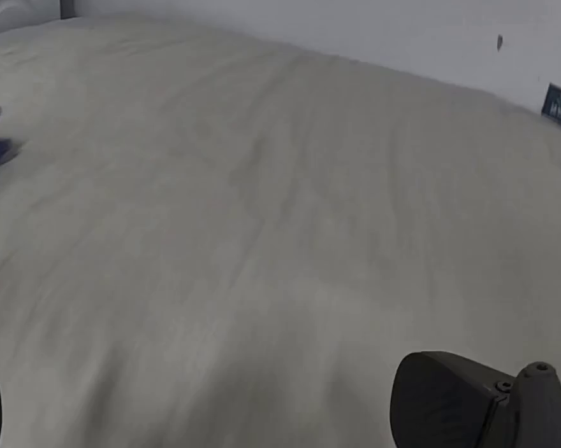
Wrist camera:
Prompt: What is the depth value of the spot at x=109, y=179? (Unit: cm) No need to be exact. Say it as you would aloud.
Response: Twenty-nine centimetres.

Prompt: Need to know the nearer one: the spot at x=168, y=138 or the spot at x=183, y=396.
Response: The spot at x=183, y=396.

Prompt: Is the spot at x=162, y=410 farther from the camera than the spot at x=409, y=237?
Response: Nope.

Prompt: depth from camera for the spot at x=415, y=101
(Unit: cm) No need to be exact. Say it as you would aloud.
Response: Sixty-eight centimetres.

Prompt: Checking: how far is the spot at x=409, y=237 from the spot at x=109, y=179? (Unit: cm) No need to be exact. Say it as you would aloud.
Response: Twenty-seven centimetres.

